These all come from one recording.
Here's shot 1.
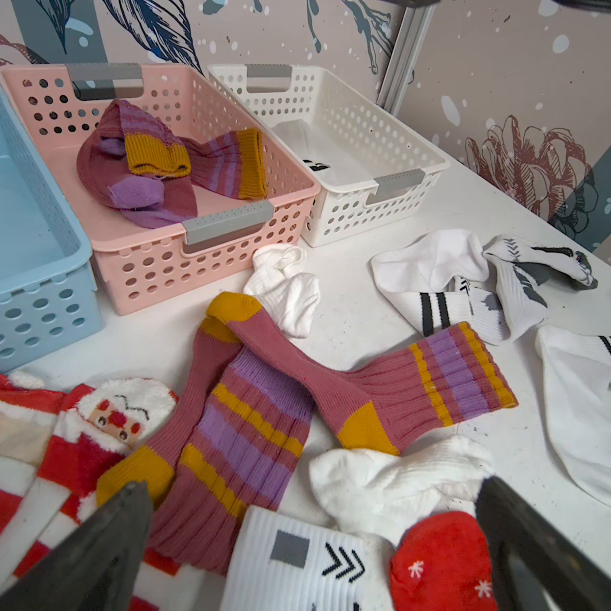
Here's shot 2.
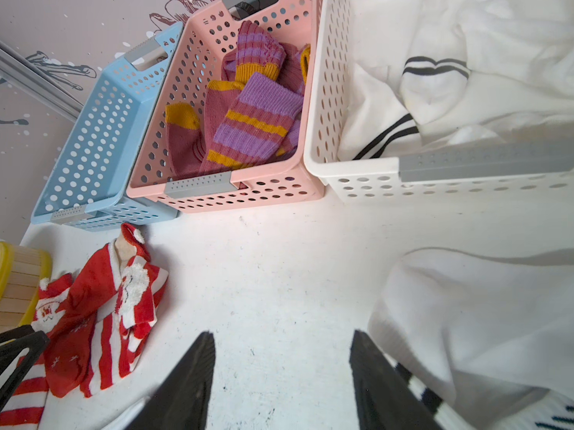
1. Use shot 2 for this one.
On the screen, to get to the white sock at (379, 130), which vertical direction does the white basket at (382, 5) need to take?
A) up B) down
B
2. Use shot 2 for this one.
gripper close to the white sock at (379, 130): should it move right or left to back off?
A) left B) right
A
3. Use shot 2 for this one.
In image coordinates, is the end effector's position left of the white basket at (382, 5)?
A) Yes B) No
A
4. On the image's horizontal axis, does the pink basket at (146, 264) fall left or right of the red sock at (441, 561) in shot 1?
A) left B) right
A
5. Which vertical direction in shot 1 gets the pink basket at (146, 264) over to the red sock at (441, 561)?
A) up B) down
B
